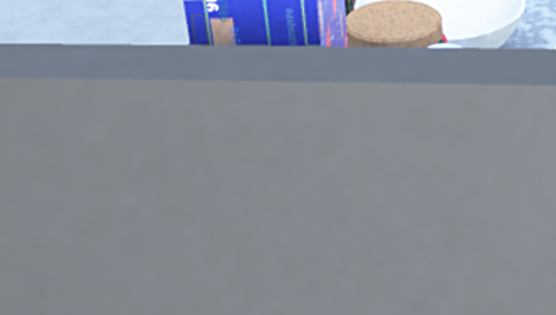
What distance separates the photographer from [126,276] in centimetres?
33.3

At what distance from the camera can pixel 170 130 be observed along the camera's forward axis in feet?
0.994

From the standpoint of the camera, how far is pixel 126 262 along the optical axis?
330 mm

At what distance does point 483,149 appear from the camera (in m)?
0.286

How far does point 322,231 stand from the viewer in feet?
1.018
